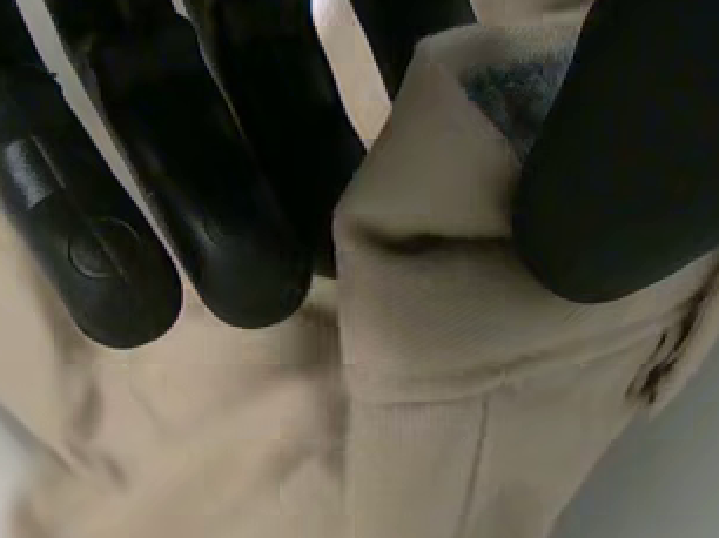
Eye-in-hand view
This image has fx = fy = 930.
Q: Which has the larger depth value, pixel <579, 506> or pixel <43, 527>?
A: Pixel <43, 527> is the farther one.
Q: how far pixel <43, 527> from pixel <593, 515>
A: About 0.17 m, straight-line.
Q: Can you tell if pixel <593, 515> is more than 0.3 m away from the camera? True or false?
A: false
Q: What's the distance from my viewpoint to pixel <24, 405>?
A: About 0.34 m.
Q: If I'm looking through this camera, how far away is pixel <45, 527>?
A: It's 0.28 m away.
